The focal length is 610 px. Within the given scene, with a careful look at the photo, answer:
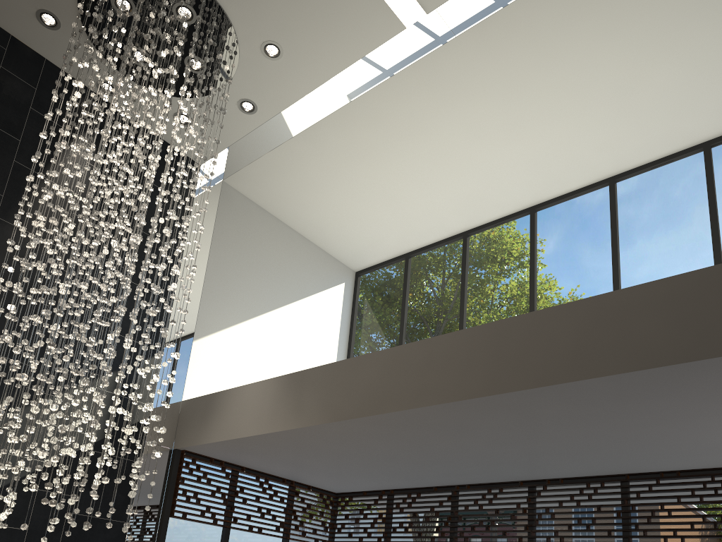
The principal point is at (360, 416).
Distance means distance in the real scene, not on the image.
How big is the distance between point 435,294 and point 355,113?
7.75 feet

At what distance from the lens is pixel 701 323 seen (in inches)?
119

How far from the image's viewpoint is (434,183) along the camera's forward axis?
6593 millimetres

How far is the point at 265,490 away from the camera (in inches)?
261

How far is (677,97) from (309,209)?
3.91 meters

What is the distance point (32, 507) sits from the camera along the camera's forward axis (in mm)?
4898

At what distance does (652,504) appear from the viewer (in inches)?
199

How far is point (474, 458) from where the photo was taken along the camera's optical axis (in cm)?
523

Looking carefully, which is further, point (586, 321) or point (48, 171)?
point (48, 171)

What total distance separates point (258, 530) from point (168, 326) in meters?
2.32

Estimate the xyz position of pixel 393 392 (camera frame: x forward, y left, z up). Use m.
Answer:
(4.26, -0.22, 0.17)

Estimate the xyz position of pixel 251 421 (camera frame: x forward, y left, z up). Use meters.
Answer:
(5.24, 0.94, -0.04)

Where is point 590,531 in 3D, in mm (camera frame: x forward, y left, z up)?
(5352, -2020, -1008)

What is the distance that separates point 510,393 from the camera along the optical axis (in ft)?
12.0

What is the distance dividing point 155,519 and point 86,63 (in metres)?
3.76

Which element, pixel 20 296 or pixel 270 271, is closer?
pixel 20 296

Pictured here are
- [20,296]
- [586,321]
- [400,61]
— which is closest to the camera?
[586,321]

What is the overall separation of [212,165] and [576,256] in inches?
158

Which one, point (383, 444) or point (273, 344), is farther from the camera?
point (273, 344)

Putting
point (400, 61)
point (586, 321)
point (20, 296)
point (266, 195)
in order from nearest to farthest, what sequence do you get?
point (586, 321) → point (20, 296) → point (400, 61) → point (266, 195)

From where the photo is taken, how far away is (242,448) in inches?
222

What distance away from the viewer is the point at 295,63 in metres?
5.29

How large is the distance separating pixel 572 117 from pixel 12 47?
4984mm
